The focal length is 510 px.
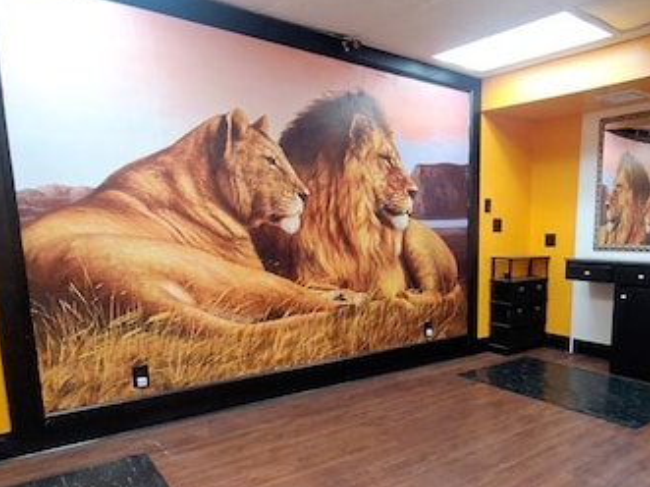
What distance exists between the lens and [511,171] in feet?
16.3

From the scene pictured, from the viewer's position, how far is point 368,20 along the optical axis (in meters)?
3.64

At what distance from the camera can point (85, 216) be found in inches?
127

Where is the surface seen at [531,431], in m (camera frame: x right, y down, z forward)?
(1.25, 1.14, 2.78)

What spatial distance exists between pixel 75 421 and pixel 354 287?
1.98 m

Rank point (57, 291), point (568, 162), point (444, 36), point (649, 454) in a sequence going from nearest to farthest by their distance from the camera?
1. point (649, 454)
2. point (57, 291)
3. point (444, 36)
4. point (568, 162)

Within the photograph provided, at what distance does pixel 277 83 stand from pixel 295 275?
4.25ft

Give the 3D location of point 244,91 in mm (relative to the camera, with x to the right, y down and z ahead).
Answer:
(-451, -936, 3647)

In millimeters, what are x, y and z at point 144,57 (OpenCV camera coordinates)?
(-950, -1005, 3373)

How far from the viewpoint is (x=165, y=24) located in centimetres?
343

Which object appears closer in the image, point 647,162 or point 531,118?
point 647,162

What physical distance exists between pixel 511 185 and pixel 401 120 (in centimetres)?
144

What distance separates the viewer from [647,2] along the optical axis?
2.94 m

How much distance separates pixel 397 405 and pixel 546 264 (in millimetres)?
2503

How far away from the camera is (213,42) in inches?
140

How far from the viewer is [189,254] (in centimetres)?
345

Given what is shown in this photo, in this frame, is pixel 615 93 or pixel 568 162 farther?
pixel 568 162

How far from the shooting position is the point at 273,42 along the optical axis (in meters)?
3.75

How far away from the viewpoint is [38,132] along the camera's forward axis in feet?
10.2

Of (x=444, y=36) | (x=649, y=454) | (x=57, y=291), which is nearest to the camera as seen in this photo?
(x=649, y=454)

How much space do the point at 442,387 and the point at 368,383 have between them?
23.8 inches

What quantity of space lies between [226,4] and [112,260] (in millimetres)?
1704

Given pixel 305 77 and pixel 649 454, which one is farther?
pixel 305 77
